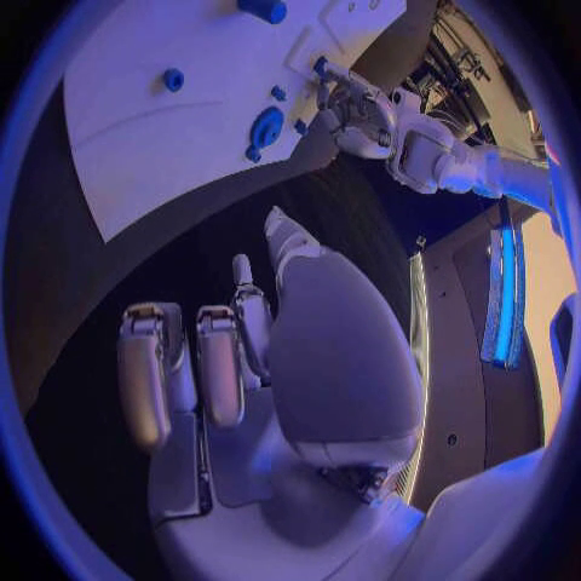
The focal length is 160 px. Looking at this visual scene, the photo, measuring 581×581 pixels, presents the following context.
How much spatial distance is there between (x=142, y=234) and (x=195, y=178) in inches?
3.98

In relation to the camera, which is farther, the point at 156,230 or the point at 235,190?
the point at 235,190

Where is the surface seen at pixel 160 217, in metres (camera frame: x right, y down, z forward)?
(-0.183, -0.085, 0.188)

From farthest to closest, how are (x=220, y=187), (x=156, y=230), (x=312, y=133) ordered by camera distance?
(x=312, y=133)
(x=220, y=187)
(x=156, y=230)

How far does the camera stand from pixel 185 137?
126 millimetres

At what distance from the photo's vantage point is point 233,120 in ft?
0.513

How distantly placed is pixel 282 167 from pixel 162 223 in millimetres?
319

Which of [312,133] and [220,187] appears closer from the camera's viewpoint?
[220,187]

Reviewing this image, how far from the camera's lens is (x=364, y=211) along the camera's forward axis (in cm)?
161.9

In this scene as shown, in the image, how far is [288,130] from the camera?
257 millimetres

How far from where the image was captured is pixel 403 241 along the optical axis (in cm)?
212.5

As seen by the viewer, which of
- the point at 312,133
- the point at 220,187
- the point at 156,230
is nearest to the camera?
the point at 156,230

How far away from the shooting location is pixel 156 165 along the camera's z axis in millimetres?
121

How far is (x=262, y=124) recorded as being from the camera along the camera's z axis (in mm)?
185

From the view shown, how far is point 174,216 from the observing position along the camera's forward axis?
0.706 feet

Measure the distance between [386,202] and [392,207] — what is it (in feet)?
0.371

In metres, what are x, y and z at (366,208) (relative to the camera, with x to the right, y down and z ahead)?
(0.920, -0.747, 1.653)

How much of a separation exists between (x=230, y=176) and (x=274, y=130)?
105mm

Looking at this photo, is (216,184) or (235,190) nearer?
(216,184)

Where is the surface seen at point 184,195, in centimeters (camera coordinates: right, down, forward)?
(-15.2, -11.4, 20.2)

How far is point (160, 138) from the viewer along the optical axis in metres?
0.103

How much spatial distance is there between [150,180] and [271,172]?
302mm

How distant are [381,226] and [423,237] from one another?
92.3 cm
